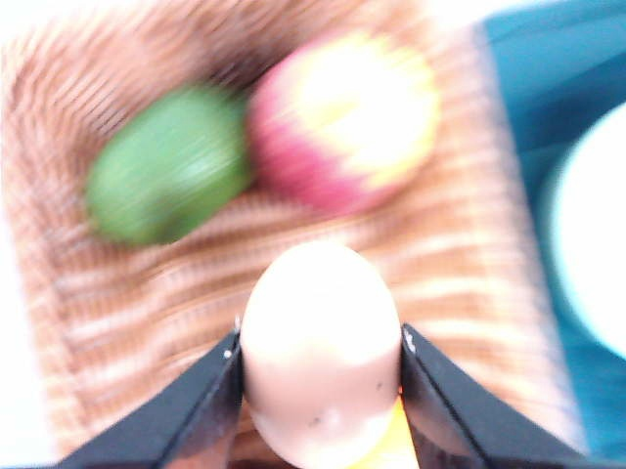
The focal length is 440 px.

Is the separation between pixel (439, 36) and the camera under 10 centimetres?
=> No
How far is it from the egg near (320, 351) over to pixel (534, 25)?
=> 25.8 centimetres
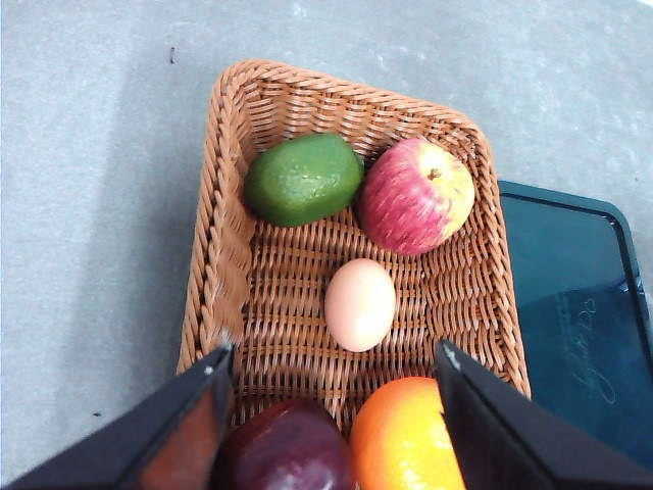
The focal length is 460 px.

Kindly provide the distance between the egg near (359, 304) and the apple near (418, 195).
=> 7.4 centimetres
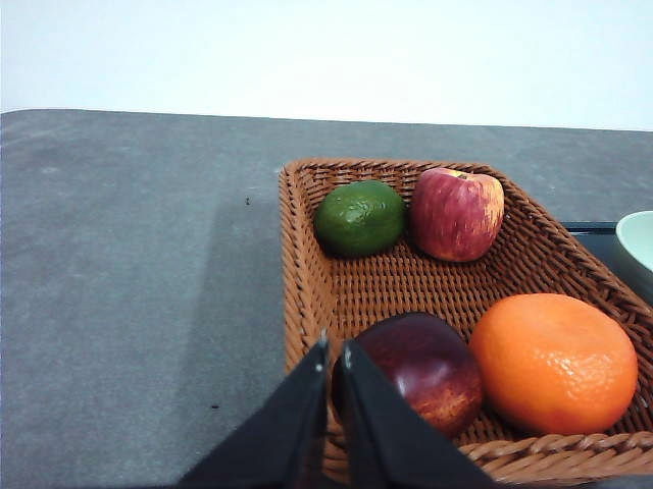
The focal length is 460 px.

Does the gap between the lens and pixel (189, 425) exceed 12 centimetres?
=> Yes
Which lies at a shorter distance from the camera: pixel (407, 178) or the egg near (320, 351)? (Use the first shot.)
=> The egg near (320, 351)
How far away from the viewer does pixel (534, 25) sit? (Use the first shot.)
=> 26.6 centimetres
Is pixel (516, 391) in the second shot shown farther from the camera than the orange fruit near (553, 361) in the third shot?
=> No
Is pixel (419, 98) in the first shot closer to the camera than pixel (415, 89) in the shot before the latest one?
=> Yes
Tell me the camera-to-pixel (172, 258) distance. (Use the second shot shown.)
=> 29.6 centimetres
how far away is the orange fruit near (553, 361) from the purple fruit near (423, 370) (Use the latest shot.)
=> 6.2 centimetres
